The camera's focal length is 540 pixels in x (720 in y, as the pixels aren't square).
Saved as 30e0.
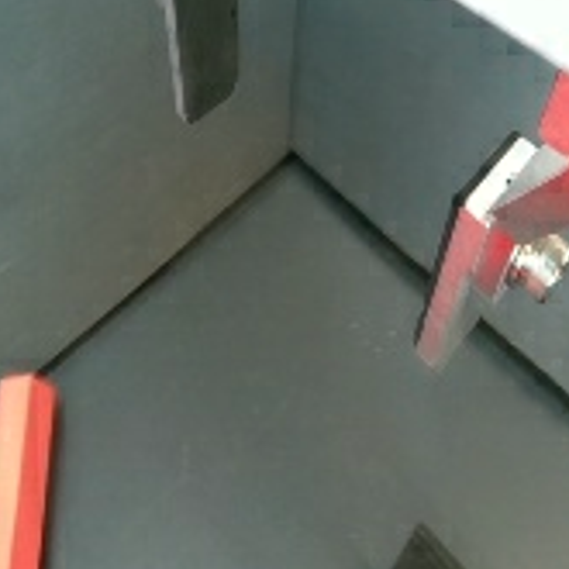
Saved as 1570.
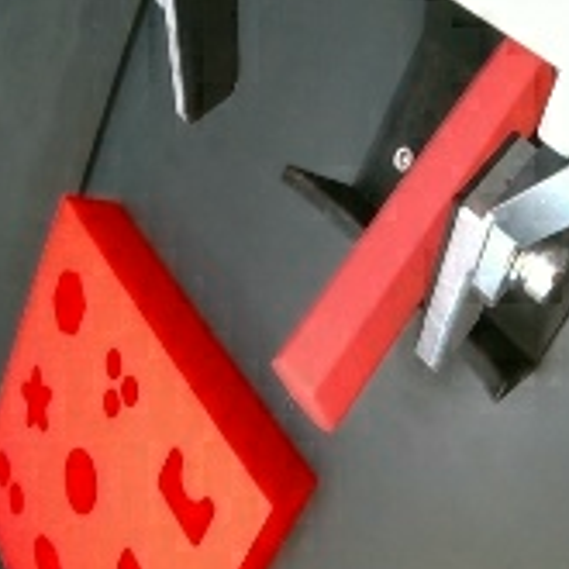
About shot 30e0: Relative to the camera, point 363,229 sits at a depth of 15in.
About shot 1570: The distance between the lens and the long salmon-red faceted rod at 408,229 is 8in.
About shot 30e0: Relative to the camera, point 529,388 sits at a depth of 13in.
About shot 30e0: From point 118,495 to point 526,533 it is 9in.
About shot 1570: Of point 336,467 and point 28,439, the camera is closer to point 336,467.
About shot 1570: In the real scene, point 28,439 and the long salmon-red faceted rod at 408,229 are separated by 13in, point to point.
